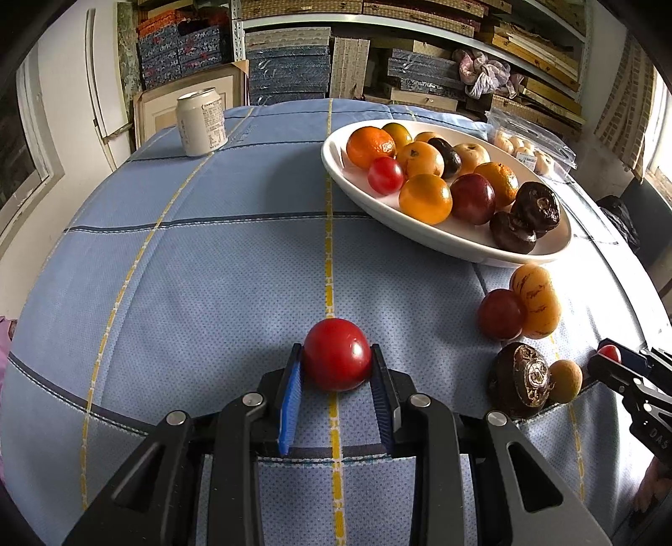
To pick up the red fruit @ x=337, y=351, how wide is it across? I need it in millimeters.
Approximately 30 mm.
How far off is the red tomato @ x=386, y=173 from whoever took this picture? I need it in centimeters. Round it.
Approximately 19 cm.
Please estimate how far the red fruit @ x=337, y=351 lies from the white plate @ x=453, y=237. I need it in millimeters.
Approximately 91 mm.
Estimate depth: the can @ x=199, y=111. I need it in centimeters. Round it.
Approximately 23 cm.
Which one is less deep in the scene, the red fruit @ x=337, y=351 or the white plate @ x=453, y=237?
The red fruit.
